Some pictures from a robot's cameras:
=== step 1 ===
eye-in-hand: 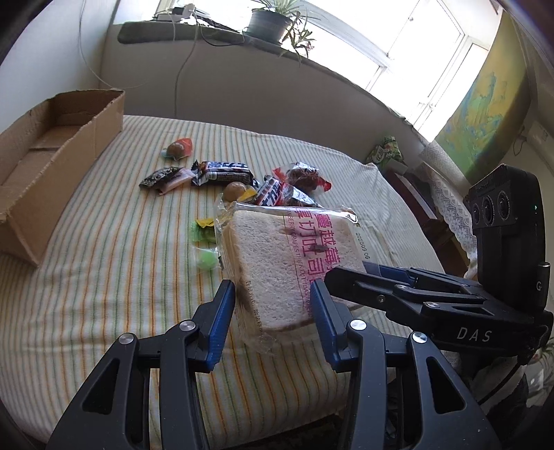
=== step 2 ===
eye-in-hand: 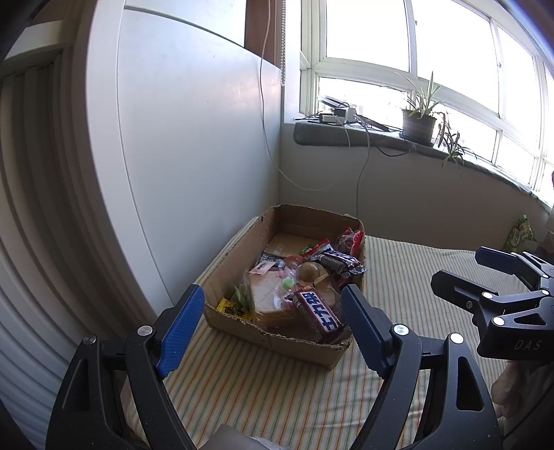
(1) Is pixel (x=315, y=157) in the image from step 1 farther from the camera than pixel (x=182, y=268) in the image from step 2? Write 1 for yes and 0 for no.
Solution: 1
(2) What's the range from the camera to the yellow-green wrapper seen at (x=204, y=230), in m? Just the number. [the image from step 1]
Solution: 0.188
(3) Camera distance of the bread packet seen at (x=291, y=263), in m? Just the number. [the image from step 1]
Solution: 0.125
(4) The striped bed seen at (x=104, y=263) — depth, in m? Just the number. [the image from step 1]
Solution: 0.129
